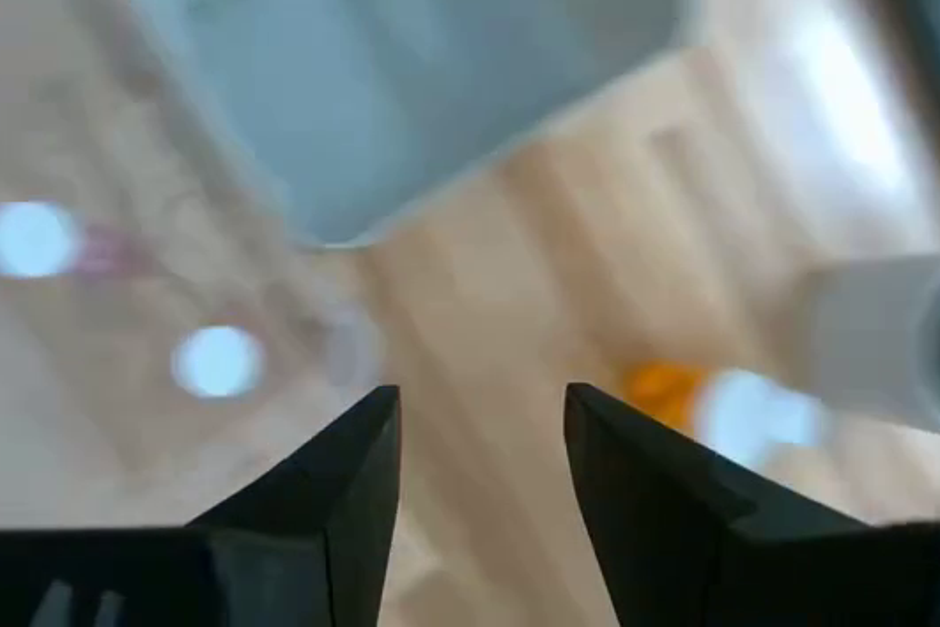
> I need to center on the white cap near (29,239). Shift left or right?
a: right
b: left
b
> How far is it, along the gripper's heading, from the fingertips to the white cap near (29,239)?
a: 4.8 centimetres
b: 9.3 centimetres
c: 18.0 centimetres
b
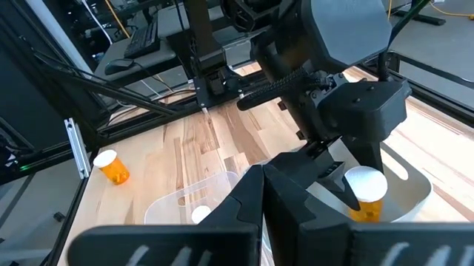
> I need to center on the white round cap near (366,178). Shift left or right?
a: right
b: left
a
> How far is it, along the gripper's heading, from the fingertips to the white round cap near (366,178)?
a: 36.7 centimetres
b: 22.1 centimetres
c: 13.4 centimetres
c
